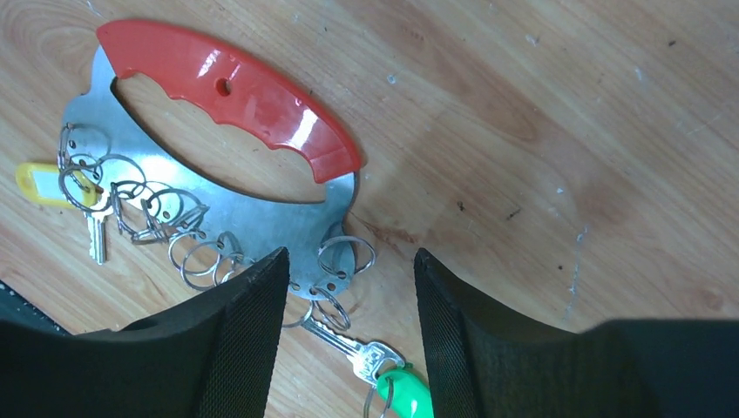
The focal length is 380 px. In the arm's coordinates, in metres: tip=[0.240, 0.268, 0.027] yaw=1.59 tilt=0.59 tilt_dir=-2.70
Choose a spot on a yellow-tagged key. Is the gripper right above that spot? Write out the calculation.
Yellow-tagged key: at (37, 174)
Spot straight below the gripper: (357, 247)
Gap right in the picture ≈ -0.168 m
Gap up in the picture ≈ 0.021 m
Picture right, in the arm's axes = (cos(yaw), sin(yaw)) = (cos(1.59), sin(1.59)) = (-0.019, 1.000)
Picture up, in the arm's axes = (-sin(yaw), cos(yaw)) = (-1.000, -0.019)
Move = gap right × picture right + gap up × picture up = -0.168 × (-0.019, 1.000) + 0.021 × (-1.000, -0.019) = (-0.018, -0.168) m
Target = tip + move = (0.240, 0.268) + (-0.018, -0.168) = (0.222, 0.100) m
Length of the move = √((-0.018)² + (-0.168)²) = 0.169 m
Lined up (within 0.02 m)? 0.169 ≥ 0.02, so no
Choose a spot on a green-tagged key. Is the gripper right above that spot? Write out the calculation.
Green-tagged key: at (411, 395)
Spot straight below the gripper: (357, 247)
Gap right in the picture ≈ 0.026 m
Gap up in the picture ≈ -0.072 m
Picture right, in the arm's axes = (cos(yaw), sin(yaw)) = (cos(1.59), sin(1.59)) = (-0.019, 1.000)
Picture up, in the arm's axes = (-sin(yaw), cos(yaw)) = (-1.000, -0.019)
Move = gap right × picture right + gap up × picture up = 0.026 × (-0.019, 1.000) + (-0.072) × (-1.000, -0.019) = (0.072, 0.027) m
Target = tip + move = (0.240, 0.268) + (0.072, 0.027) = (0.312, 0.295) m
Length of the move = √(0.072² + 0.027²) = 0.077 m
Lined up (within 0.02 m)? 0.077 ≥ 0.02, so no
